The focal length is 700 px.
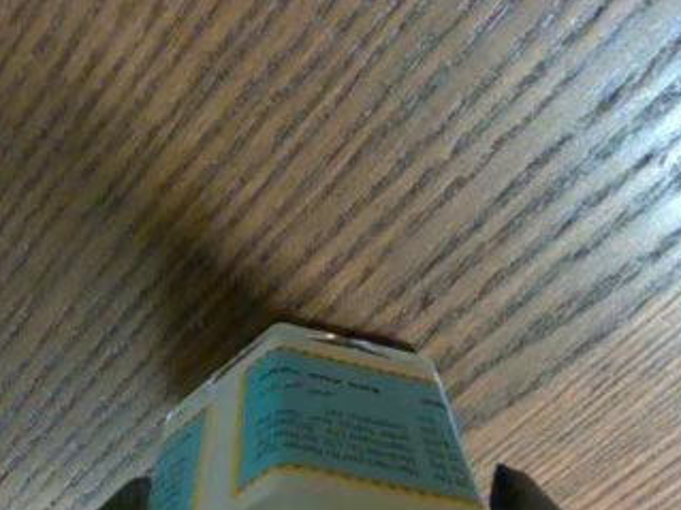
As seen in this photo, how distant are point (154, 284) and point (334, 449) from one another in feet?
0.115

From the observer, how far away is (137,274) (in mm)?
92

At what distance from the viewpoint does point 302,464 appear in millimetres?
72

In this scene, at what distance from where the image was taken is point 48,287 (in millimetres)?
92

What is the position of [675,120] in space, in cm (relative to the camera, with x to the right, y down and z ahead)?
(4.2, -1.7, 9.0)

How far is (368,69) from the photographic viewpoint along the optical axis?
8.4 cm

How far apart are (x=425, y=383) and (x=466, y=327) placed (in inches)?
0.49

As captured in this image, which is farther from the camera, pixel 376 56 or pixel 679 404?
pixel 679 404

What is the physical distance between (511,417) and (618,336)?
0.020 metres

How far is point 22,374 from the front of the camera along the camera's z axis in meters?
0.097

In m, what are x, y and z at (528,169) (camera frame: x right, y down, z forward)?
(0.024, -0.011, 0.091)

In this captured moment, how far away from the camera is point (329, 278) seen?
0.095 m

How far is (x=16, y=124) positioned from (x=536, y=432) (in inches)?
3.43

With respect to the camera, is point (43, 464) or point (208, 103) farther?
point (43, 464)

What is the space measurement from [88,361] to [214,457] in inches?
1.15

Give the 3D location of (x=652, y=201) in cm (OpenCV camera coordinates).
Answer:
(4.1, -0.7, 9.4)

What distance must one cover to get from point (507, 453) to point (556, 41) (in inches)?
2.48

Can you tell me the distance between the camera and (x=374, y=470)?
0.242ft

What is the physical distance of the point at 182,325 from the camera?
0.096m

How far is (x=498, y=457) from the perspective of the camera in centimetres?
11.2
